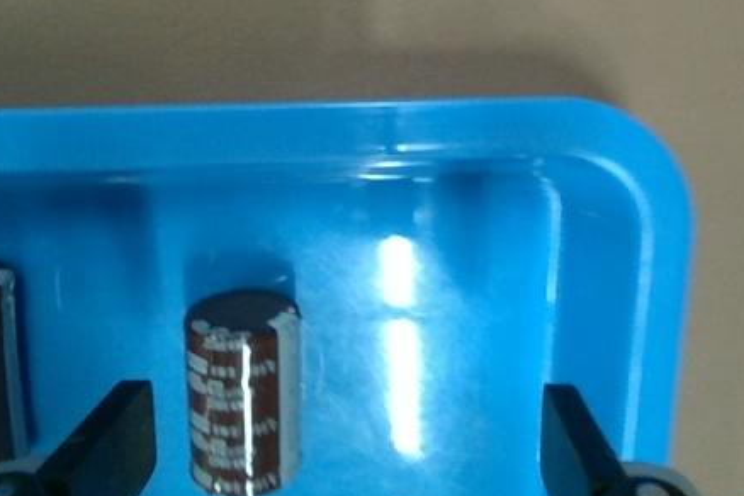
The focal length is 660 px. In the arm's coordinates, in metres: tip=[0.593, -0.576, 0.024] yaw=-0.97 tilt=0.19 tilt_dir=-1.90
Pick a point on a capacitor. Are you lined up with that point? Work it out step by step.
Capacitor: pixel (245, 393)
Spot straight below the gripper: (342, 359)
Offset right in the image ≈ -0.025 m
Offset up in the image ≈ 0.009 m (as if seen from straight overhead; perspective puts the point's pixel below the landing spot)
Image right, in the arm's axes = (cos(yaw), sin(yaw)) = (cos(-0.97), sin(-0.97)) = (0.565, -0.825)
Image up, in the arm's axes = (-sin(yaw), cos(yaw)) = (0.825, 0.565)
Move = offset right × image right + offset up × image up = -0.025 × (0.565, -0.825) + 0.009 × (0.825, 0.565) = (-0.007, 0.026) m
New position = tip + move = (0.593, -0.576) + (-0.007, 0.026) = (0.586, -0.550) m
Distance to move = √((-0.007)² + 0.026²) = 0.027 m
Lined up (within 0.02 m)? 0.027 ≥ 0.02, so no
